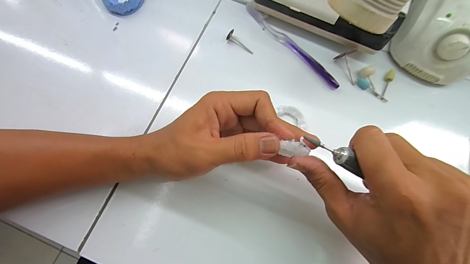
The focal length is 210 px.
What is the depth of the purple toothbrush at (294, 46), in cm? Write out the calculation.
Edges: (246, 6), (338, 87)
Physical size across the view ≈ 18.2 cm
Size in pixels = √((338 - 246)² + (87 - 6)²) = 123 px
Distance from the camera = focal length × physical size / size in pixels = 210 × 18.2 / 123 = 31.1 cm
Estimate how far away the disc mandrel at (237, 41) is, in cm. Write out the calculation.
Edges: (231, 28), (252, 54)
Physical size across the view ≈ 4.8 cm
Size in pixels = √((252 - 231)² + (54 - 28)²) = 33 px
Distance from the camera = focal length × physical size / size in pixels = 210 × 4.8 / 33 = 30.5 cm
